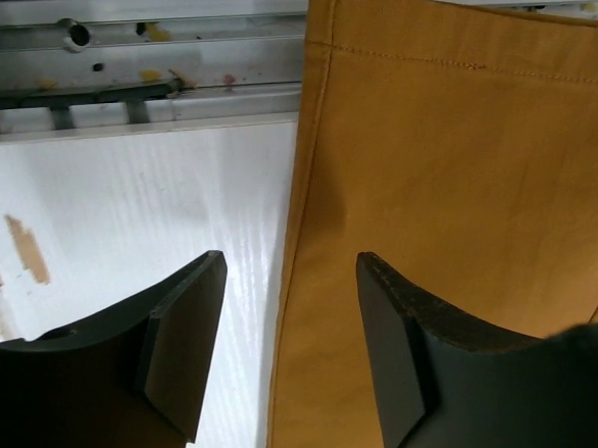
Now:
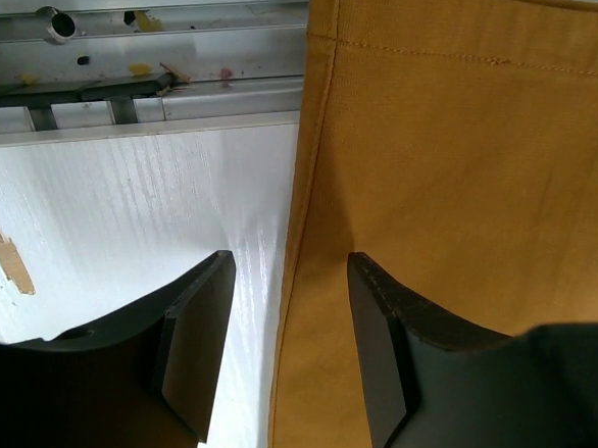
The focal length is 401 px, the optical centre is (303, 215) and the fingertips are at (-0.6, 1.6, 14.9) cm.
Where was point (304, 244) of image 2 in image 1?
[303, 233]
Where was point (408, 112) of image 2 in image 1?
[396, 111]
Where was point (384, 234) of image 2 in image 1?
[376, 224]
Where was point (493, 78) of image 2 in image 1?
[471, 81]
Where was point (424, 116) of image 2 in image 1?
[410, 115]
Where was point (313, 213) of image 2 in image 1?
[311, 204]
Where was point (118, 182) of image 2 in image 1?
[132, 176]
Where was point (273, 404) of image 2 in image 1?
[273, 390]
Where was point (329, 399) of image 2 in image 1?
[326, 386]
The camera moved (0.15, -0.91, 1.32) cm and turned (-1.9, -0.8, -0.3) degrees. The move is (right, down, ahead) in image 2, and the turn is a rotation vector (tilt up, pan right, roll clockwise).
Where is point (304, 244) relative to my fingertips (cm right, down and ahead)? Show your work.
In image 1: (303, 233)
Lens distortion: small
Without the rotation = (303, 233) rotated by (1.9, 0.8, 0.3) degrees = (309, 220)
Disparity in y = 220 - 244 = -24 px
Pixels from centre = 220 - 215 = 5 px
Depth = (focal length * move down - pixels from centre * move ahead) / disparity = (401 * (-0.91) - 5 * 1.32) / (-24) = (-364.91 - 6.6) / (-24) = -371.51 / (-24) = 15.5 cm
Right of the camera = (x - centre x) * depth / focal length = (304 - 303) * 15.5 / 401 = 0.0 cm
Down from the camera = (y - centre y) * depth / focal length = (244 - 215) * 15.5 / 401 = 1.1 cm
From the fingertips = (right, down, depth) - fingertips = (0.0, 1.1, 15.5) - (-0.6, 1.6, 14.9) = (0.6, -0.5, 0.6) cm
Between the fingers? maybe
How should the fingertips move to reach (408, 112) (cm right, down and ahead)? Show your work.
In image 1: (396, 111)
Lens distortion: small
Without the rotation = (396, 111) rotated by (1.9, 0.8, 0.3) degrees = (403, 97)
Disparity in y = 97 - 112 = -15 px
Pixels from centre = 97 - 215 = -118 px
Depth = (focal length * move down - pixels from centre * move ahead) / disparity = (401 * (-0.91) - (-118) * 1.32) / (-15) = (-364.91 - (-155.76)) / (-15) = -209.15 / (-15) = 13.9 cm
Right of the camera = (x - centre x) * depth / focal length = (408 - 303) * 13.9 / 401 = 3.6 cm
Down from the camera = (y - centre y) * depth / focal length = (112 - 215) * 13.9 / 401 = -3.6 cm
From the fingertips = (right, down, depth) - fingertips = (3.6, -3.6, 13.9) - (-0.6, 1.6, 14.9) = (4.2, -5.2, -1.0) cm
Between the fingers? no
